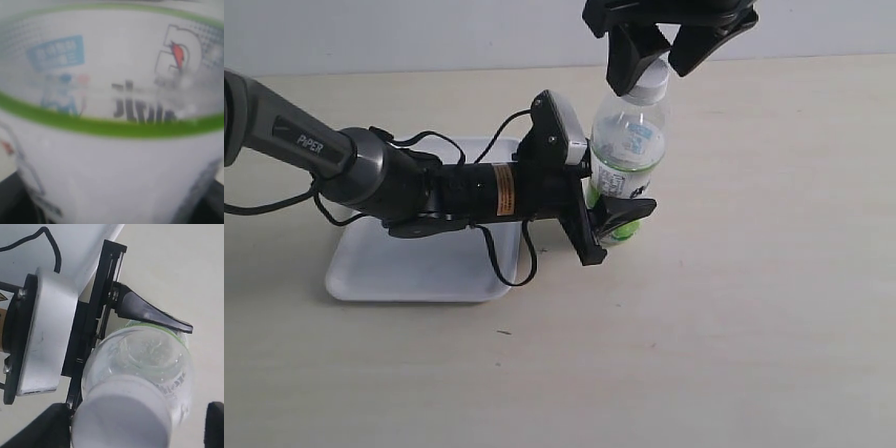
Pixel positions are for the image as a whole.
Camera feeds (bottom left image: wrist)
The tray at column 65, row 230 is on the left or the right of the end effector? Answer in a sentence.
In this image, the tray at column 65, row 230 sits on the gripper's left.

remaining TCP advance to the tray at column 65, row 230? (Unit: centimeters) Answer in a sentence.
The approach-axis offset between the TCP and the tray at column 65, row 230 is 27.4 centimeters.

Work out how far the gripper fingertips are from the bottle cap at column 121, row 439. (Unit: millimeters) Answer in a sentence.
The bottle cap at column 121, row 439 sits 11 millimeters from the gripper's fingertips.

